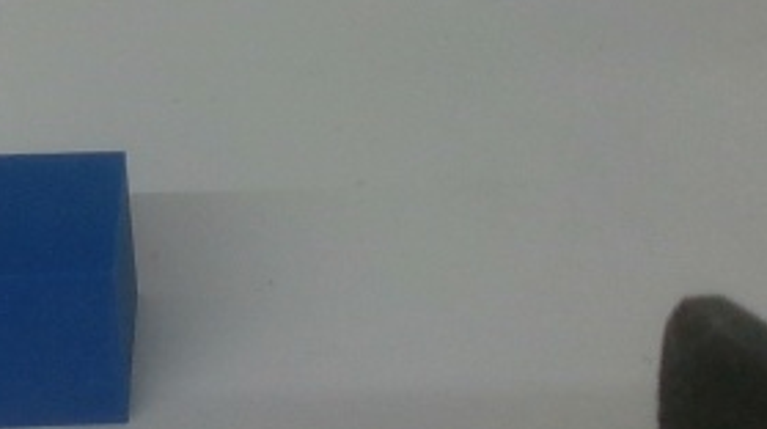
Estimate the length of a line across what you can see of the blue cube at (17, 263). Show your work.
Real span ≈ 7.1 cm
Edge pixels: (13, 154), (24, 428)
Apparent span = √((24 - 13)² + (428 - 154)²) = 274 px
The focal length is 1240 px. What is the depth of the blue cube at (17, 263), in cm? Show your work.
Depth = focal length · real span / apparent span = 1240 · 7.1 / 274 = 32.1 cm
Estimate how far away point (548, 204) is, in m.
0.40
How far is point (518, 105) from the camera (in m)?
0.45
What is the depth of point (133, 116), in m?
0.45
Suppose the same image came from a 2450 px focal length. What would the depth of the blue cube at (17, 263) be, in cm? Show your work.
Depth = focal length · real span / apparent span = 2450 · 7.1 / 274 = 63.5 cm
